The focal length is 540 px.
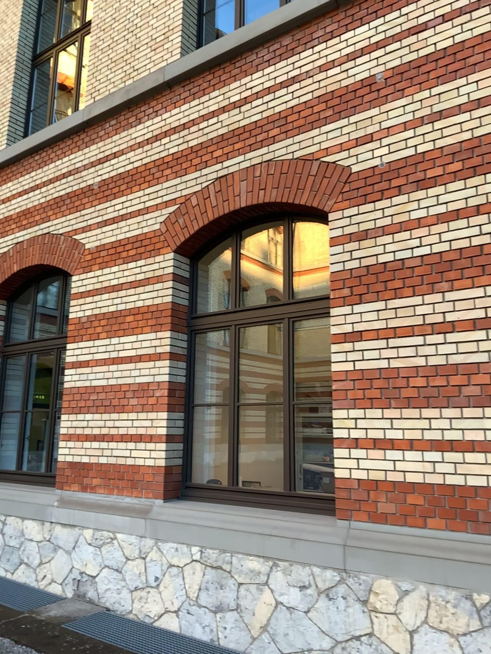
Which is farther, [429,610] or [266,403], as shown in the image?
[266,403]

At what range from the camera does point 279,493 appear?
4621mm

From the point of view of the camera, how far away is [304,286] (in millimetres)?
4711

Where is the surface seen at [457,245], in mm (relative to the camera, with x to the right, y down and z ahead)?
(1455, -510, 3707)

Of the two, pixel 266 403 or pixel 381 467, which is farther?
pixel 266 403

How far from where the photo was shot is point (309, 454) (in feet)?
14.5

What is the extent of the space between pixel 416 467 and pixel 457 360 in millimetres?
764

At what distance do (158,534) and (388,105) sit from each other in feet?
13.1

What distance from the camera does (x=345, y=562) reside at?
12.1 feet

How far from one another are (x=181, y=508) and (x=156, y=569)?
54 cm

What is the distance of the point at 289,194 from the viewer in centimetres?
464

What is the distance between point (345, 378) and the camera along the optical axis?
4.02 metres

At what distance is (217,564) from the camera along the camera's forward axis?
428 centimetres

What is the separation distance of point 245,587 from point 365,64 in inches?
167

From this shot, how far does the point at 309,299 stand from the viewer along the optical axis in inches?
183

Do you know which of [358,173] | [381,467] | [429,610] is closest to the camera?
[429,610]

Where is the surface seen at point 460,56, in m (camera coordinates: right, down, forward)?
(1.55, -1.90, 3.91)

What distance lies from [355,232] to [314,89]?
1.43 m

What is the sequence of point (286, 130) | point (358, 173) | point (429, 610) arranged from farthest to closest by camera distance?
point (286, 130)
point (358, 173)
point (429, 610)

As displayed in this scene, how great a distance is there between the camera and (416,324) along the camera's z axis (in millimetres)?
3781

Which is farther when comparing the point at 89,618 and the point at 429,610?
the point at 89,618

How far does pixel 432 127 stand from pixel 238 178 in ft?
5.76

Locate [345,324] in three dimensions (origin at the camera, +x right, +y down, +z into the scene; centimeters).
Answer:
(76, 3, 410)
